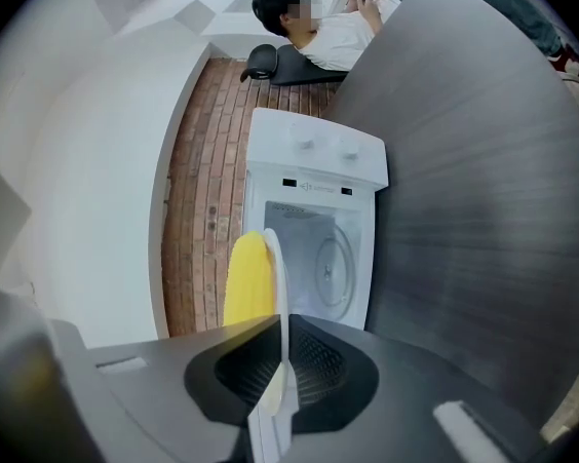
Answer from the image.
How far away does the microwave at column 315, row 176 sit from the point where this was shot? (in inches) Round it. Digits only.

9

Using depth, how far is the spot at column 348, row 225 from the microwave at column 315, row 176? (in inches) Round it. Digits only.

5

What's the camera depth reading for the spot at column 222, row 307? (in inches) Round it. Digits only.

26

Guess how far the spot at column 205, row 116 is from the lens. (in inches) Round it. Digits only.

26

